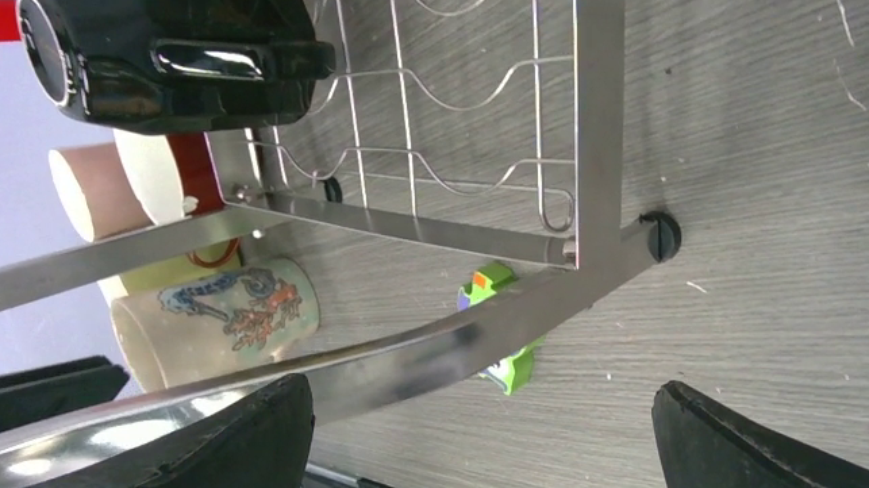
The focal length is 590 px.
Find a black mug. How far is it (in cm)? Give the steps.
Location: (160, 58)
Edges: (30, 60), (334, 60)
Size in the image = 334 − 30 = 304 px
Real size ≈ 13.3 cm
Distance from the camera = focal length × real size / size in the image = 590 × 13.3 / 304 = 25.8 cm
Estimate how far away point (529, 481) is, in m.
0.402
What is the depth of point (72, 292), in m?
0.704
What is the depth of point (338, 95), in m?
0.388
